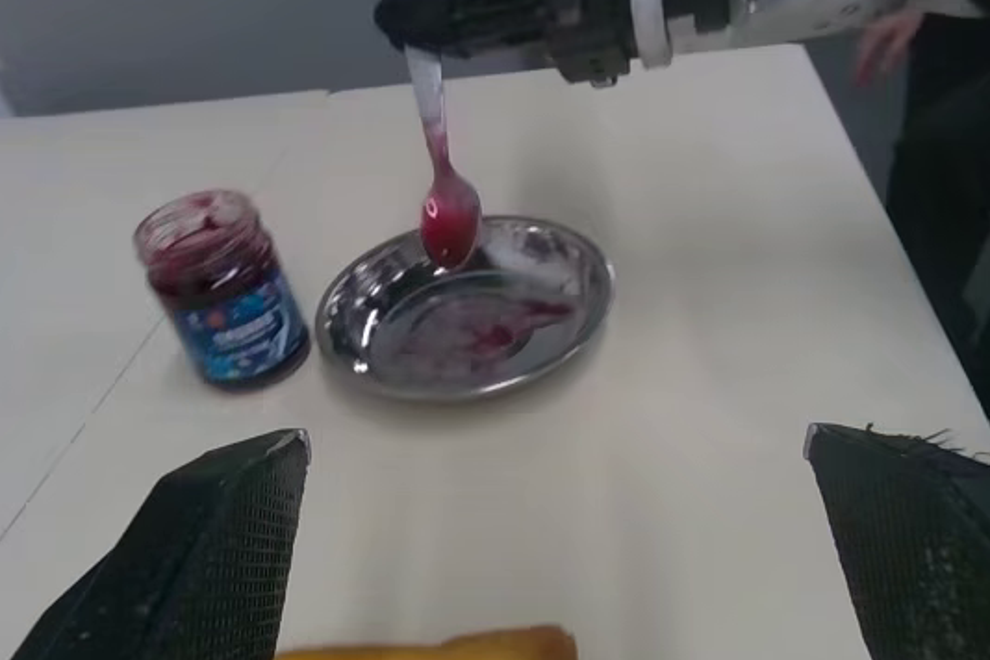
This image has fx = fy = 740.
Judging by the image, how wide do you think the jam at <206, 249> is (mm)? roughly 50 millimetres
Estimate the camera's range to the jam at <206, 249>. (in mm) roughly 297 millimetres
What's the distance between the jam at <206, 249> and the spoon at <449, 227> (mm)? roughly 103 millimetres
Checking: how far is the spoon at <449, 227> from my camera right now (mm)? roughly 330 millimetres
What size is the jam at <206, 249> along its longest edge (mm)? roughly 88 millimetres
